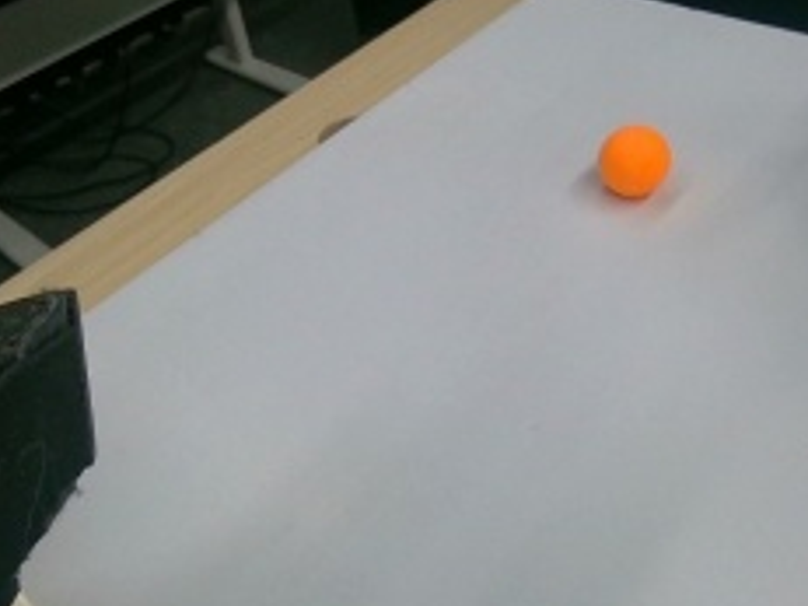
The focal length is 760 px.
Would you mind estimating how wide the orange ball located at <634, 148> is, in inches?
The width of the orange ball located at <634, 148> is 1.5 inches.
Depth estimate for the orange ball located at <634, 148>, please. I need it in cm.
The depth of the orange ball located at <634, 148> is 42.5 centimeters.
